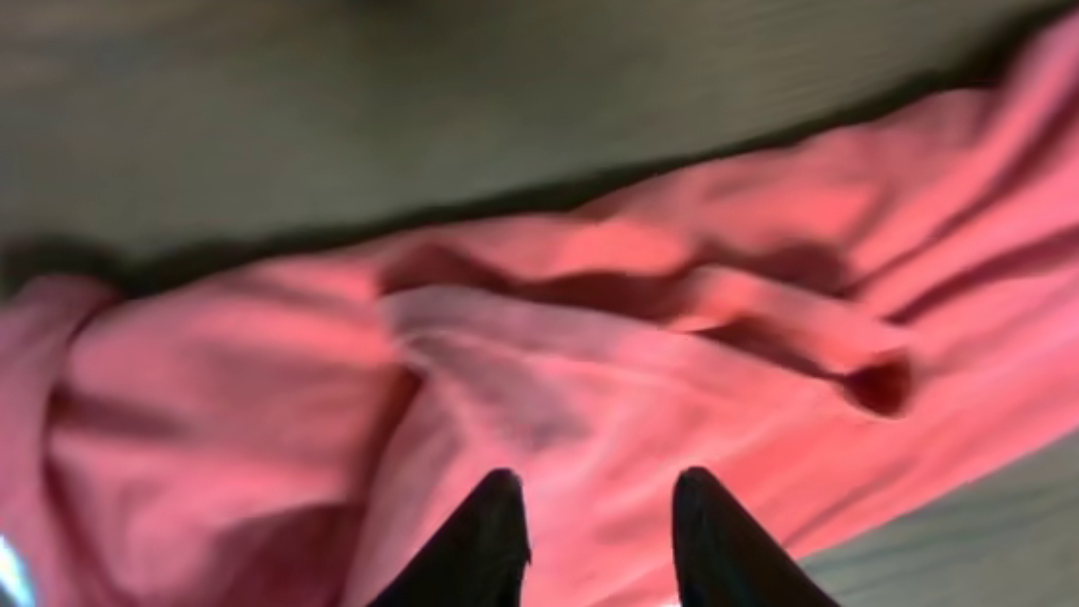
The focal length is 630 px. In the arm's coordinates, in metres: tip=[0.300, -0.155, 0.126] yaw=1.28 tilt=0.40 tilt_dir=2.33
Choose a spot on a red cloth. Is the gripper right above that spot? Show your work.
Red cloth: at (555, 355)
Spot straight below the gripper: (524, 344)
Offset right in the image: about 0.009 m
Offset up in the image: about -0.003 m
Image right, in the arm's axes = (cos(yaw), sin(yaw)) = (cos(1.28), sin(1.28)) = (0.287, 0.958)
Image up, in the arm's axes = (-sin(yaw), cos(yaw)) = (-0.958, 0.287)
Move = offset right * image right + offset up * image up = 0.009 * (0.287, 0.958) + (-0.003) * (-0.958, 0.287) = (0.005, 0.008) m
Target = tip + move = (0.300, -0.155) + (0.005, 0.008) = (0.305, -0.147) m
Length of the move = sqrt(0.005^2 + 0.008^2) = 0.009 m
Lined up (within 0.02 m)? 0.009 < 0.02, so yes
